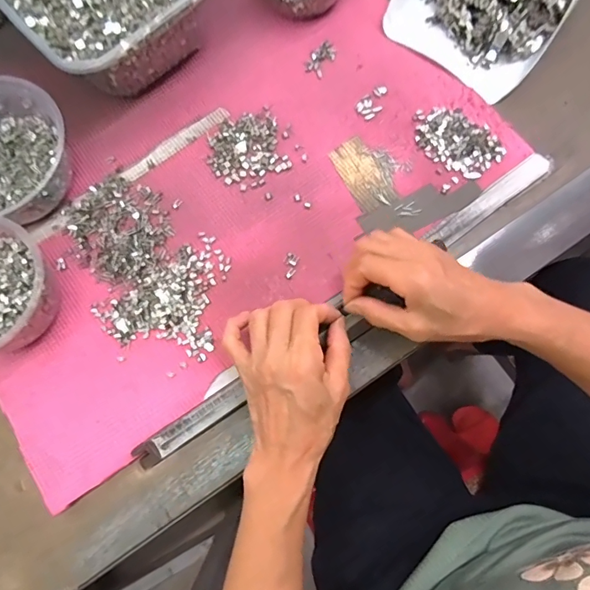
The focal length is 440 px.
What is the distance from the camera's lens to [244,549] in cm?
30.2

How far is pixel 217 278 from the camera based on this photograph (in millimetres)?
397

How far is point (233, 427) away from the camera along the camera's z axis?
372 millimetres

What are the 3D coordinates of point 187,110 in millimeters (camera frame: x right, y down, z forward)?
(-107, -184, 450)

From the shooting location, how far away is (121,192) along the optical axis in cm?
42.5

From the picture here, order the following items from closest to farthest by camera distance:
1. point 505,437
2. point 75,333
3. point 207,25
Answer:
point 75,333, point 207,25, point 505,437

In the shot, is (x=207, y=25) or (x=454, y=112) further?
(x=207, y=25)

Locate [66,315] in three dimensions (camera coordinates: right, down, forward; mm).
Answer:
(-205, 20, 398)

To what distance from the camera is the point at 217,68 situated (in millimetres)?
459

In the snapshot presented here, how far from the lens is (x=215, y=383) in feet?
1.220

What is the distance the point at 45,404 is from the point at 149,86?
0.321 metres

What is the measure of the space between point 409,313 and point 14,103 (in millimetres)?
440

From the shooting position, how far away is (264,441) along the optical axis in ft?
1.042

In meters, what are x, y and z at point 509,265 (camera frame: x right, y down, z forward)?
(0.192, -0.026, 0.386)

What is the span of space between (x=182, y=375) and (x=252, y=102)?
275 mm

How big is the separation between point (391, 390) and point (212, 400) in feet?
1.083

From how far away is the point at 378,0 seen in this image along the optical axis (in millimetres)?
470

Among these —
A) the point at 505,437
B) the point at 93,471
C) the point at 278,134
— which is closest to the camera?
the point at 93,471

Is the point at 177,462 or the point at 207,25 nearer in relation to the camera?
the point at 177,462

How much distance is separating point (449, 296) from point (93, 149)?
1.180ft

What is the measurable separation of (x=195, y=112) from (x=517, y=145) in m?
0.314

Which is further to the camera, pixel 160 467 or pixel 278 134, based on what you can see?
pixel 278 134

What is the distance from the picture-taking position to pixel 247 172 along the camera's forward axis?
422 mm
